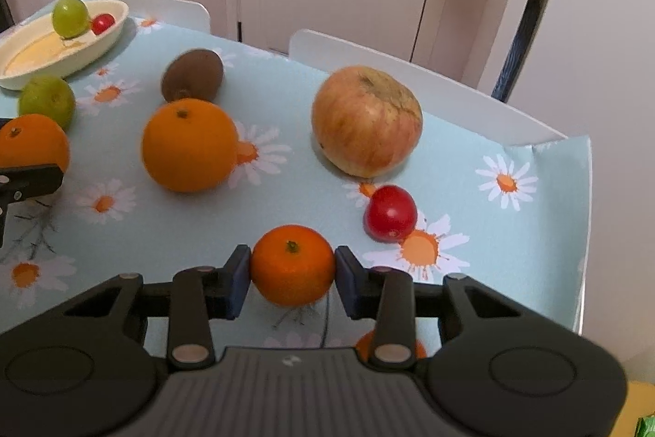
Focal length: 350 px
Input: I'm about to grab the small red tomato near (389, 220). How wide is it?
Output: 0.03 m
Input: Along the viewing direction, how far away is the brown kiwi?
Output: 0.25 m
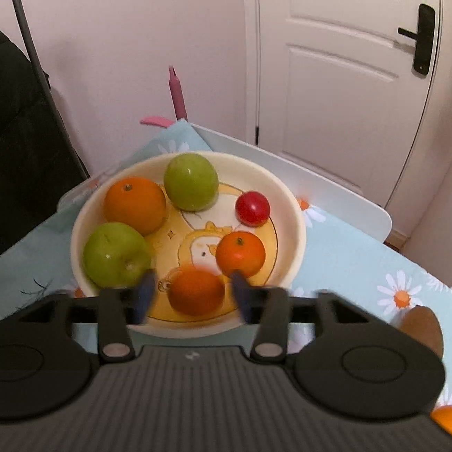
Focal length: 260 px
Input: I'm about to grab the small red fruit near (252, 208). How wide is it?
Output: 0.03 m
Input: Along the viewing direction, how far away is the small red fruit near (252, 208)?
Output: 0.22 m
